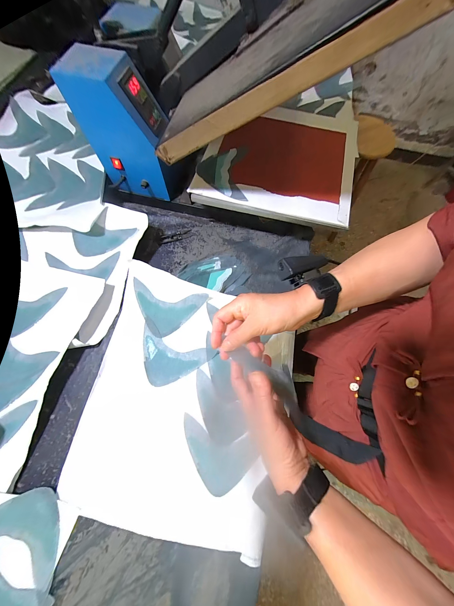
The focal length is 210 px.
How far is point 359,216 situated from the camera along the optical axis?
4.766 ft

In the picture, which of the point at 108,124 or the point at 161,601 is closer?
the point at 161,601

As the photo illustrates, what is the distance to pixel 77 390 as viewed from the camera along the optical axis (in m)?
0.458

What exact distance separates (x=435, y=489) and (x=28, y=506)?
1.987ft

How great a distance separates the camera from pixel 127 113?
414mm

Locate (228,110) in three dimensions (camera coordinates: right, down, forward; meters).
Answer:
(0.003, -0.283, 0.308)

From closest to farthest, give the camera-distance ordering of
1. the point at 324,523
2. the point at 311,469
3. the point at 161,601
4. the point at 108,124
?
the point at 324,523
the point at 311,469
the point at 161,601
the point at 108,124

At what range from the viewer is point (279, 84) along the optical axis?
0.269 m

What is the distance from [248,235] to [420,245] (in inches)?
15.72

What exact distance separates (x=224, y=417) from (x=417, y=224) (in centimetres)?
45.9

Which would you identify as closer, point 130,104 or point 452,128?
point 130,104

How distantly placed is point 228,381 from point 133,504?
285 mm

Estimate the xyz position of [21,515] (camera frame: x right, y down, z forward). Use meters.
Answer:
(-0.367, 0.379, 0.379)

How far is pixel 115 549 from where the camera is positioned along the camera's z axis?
0.373 m

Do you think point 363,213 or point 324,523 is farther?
point 363,213

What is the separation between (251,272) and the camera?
55.7 cm

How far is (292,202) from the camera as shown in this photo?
1.596 feet

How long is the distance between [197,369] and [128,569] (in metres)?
0.345

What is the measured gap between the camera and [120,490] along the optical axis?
16.19 inches

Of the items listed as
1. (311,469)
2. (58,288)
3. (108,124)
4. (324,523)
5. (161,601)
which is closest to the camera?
(324,523)

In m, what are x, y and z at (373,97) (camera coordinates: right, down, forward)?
(0.899, -1.259, 1.281)

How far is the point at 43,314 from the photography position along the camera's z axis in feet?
1.632

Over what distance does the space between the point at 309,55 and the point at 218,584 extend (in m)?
0.787
